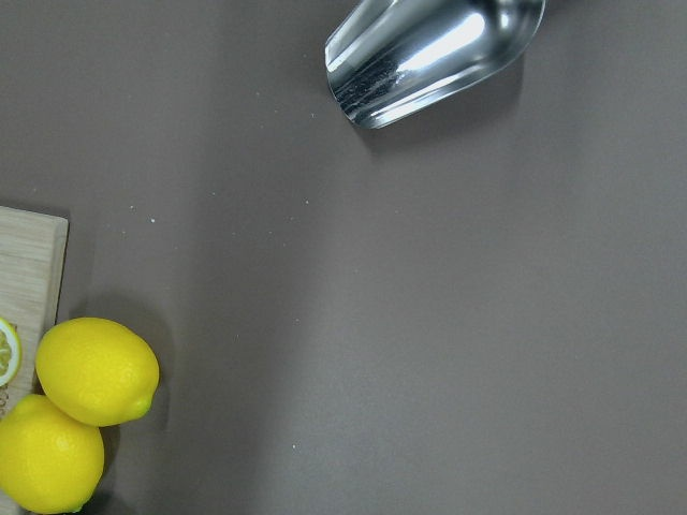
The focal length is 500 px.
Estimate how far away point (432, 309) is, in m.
0.353
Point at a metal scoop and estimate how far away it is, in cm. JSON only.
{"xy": [399, 56], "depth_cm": 32.4}
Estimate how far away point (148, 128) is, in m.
0.369
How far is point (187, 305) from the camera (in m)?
0.370
